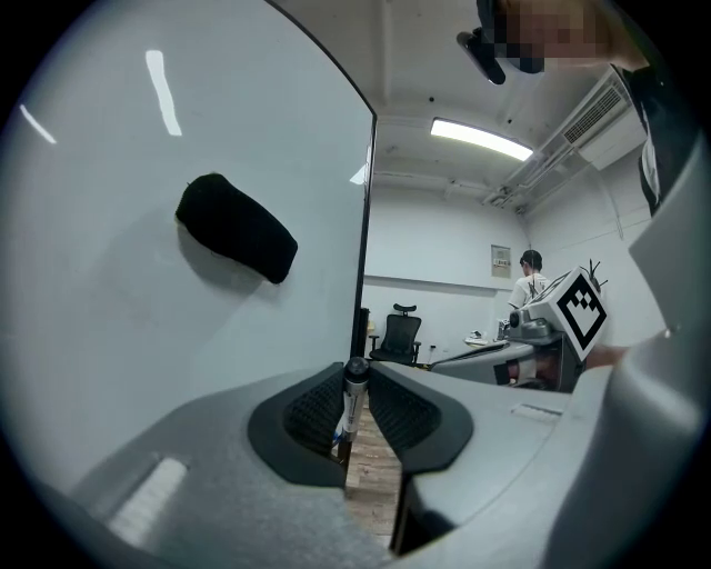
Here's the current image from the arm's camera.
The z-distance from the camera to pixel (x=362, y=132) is 33.7 cm.
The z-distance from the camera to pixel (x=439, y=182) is 241.9 cm.
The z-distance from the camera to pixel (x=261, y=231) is 13.8 cm.
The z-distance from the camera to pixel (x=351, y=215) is 32.1 cm.
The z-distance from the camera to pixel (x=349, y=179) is 30.6 cm.
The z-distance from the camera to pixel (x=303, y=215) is 22.2 cm.
